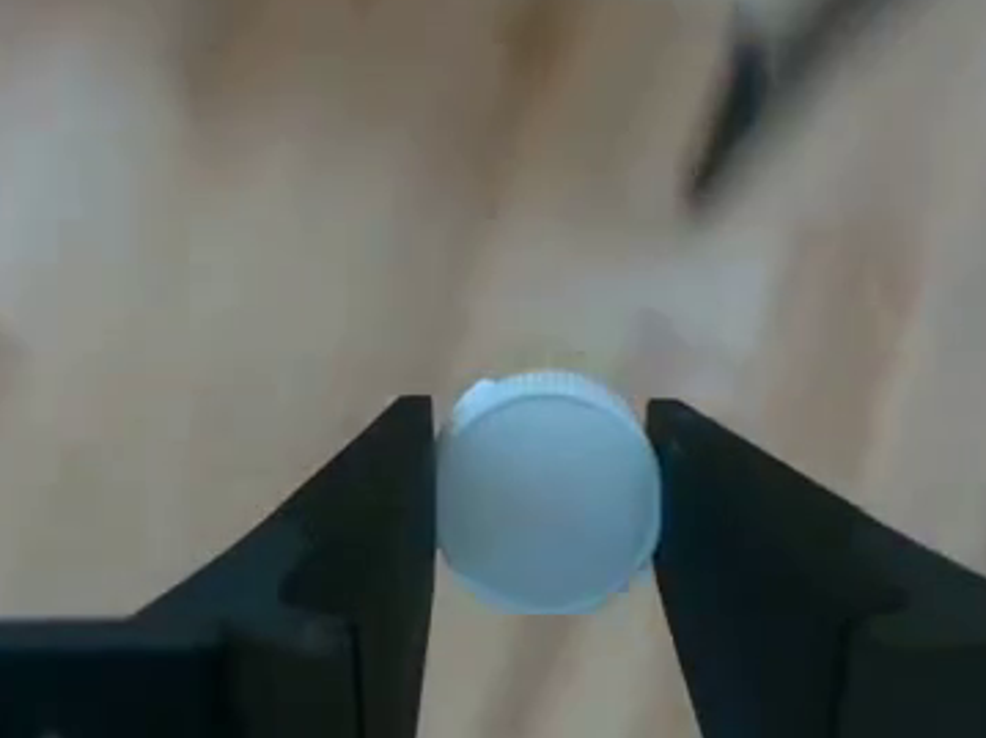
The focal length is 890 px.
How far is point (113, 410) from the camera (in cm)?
29.3
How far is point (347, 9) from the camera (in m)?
0.305
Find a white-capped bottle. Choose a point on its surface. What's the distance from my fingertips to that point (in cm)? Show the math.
Where the fingertips would meet: pixel (543, 438), depth ≈ 11.0 cm
White-capped bottle: pixel (550, 492), depth ≈ 9.4 cm
Forward = object depth − fingertip depth = 9.4 − 11.0 = -1.6 cm
Right of the fingertips ≈ -0.1 cm
Down from the fingertips ≈ 0.3 cm
Straight-line distance = √(forward² + right² + down²) = √((-1.6)² + (-0.1)² + 0.3²) = 1.6 cm
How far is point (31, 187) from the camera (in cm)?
30.3
